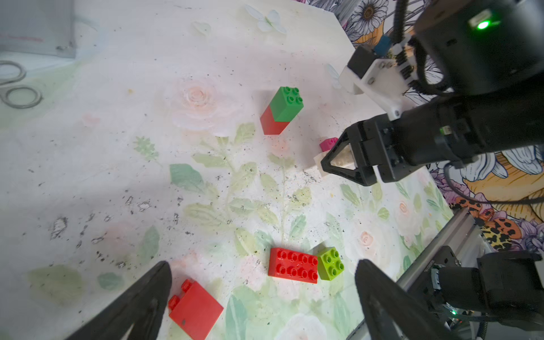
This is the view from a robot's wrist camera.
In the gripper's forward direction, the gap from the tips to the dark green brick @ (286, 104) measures 21.9 cm.
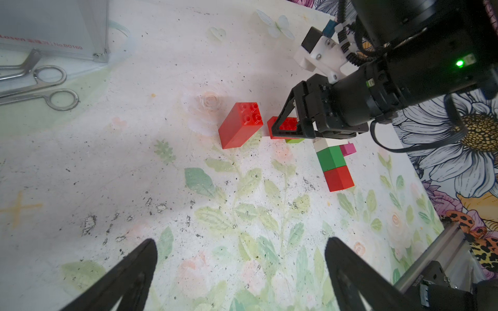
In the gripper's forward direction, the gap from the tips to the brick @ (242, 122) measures 14.4 cm.
